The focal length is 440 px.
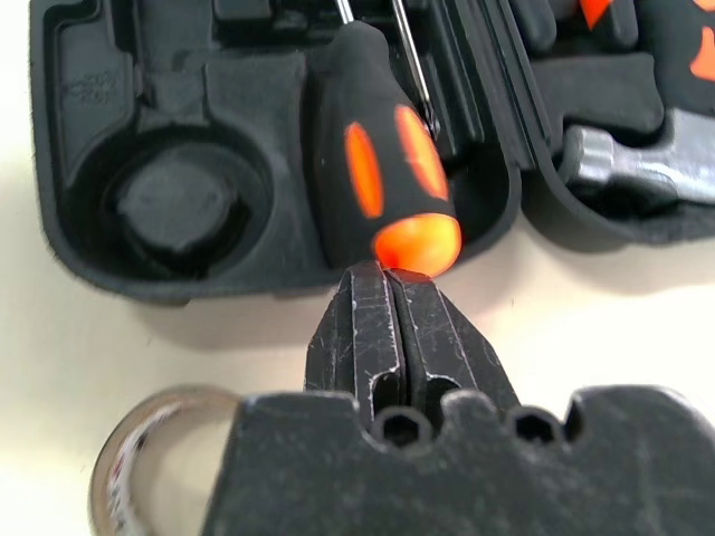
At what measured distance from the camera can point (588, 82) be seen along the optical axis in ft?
0.530

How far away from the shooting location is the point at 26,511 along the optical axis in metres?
0.122

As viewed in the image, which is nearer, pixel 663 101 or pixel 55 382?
pixel 55 382

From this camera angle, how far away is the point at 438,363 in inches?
2.58

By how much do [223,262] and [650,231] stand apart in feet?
0.440

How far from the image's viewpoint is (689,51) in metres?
0.168

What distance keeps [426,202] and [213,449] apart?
0.297ft

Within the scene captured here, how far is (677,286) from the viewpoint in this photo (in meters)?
0.166

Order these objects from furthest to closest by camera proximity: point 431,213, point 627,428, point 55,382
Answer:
point 55,382 → point 431,213 → point 627,428

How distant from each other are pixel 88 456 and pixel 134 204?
0.075 meters

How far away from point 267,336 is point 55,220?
67 mm

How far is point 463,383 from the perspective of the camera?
6.2 centimetres

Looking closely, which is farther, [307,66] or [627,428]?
[307,66]

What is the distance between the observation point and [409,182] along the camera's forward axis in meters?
0.104

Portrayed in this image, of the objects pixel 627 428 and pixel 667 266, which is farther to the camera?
pixel 667 266

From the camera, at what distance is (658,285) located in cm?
16.5

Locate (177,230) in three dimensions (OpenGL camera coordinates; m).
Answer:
(-0.051, 0.010, -0.131)

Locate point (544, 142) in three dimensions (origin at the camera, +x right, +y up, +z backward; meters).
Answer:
(0.065, 0.040, -0.148)

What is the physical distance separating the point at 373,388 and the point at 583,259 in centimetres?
13.3

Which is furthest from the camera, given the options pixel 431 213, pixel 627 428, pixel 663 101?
pixel 663 101

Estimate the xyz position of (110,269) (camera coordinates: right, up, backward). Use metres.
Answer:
(-0.065, -0.002, -0.119)

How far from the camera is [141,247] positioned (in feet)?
0.426

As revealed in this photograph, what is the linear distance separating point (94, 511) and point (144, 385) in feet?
0.112
